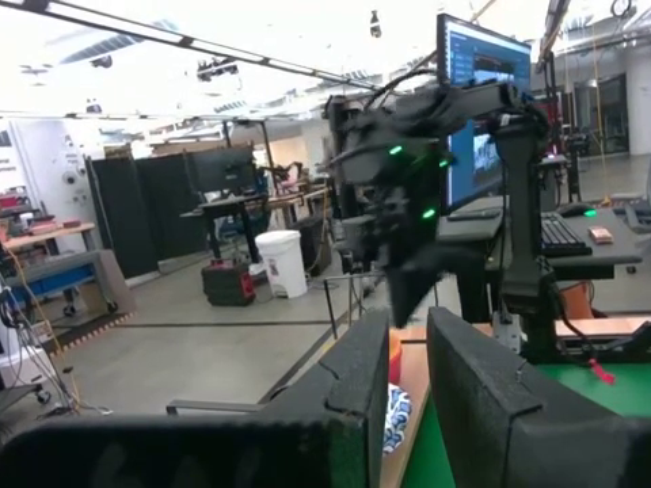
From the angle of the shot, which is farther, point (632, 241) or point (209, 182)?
point (209, 182)

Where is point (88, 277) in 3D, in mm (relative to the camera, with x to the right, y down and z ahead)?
(-2447, 347, 4789)

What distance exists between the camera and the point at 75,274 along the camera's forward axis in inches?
184.31

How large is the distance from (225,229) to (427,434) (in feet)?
15.68

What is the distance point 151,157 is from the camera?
575.8cm

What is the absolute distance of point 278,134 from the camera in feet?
18.20

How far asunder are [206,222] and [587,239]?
167.14 inches

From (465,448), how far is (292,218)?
5221 millimetres

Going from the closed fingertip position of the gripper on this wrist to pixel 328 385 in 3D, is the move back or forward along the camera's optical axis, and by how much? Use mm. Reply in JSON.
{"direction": "back", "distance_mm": 41}

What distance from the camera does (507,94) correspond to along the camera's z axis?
1.904 ft

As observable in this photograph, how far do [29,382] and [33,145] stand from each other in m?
3.33

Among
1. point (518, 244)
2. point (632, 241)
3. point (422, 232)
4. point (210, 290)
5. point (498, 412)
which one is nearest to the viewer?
point (498, 412)

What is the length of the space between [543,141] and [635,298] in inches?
107.58

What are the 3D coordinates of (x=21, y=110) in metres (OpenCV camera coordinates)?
(-3.363, -1.483, 5.187)

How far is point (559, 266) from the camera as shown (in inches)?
38.97

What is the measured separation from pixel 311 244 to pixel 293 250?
1.754 ft

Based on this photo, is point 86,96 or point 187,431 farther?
point 86,96

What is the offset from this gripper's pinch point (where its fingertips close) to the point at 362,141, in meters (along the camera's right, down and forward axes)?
(0.019, -0.126, 0.346)

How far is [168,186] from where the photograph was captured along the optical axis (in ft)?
19.01

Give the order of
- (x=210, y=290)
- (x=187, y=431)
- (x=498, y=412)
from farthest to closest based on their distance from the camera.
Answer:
(x=210, y=290) > (x=498, y=412) > (x=187, y=431)

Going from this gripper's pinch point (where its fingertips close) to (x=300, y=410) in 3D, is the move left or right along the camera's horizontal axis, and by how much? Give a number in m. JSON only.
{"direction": "left", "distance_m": 0.024}

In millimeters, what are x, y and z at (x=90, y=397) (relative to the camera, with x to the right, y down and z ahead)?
(-1536, 1011, 3008)

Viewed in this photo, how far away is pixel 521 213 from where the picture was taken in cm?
67.0

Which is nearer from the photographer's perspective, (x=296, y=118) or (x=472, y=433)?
(x=472, y=433)

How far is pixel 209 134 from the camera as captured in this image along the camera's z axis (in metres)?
5.72

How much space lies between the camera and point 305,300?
410.6 cm

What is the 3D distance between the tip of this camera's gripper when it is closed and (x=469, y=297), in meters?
1.12
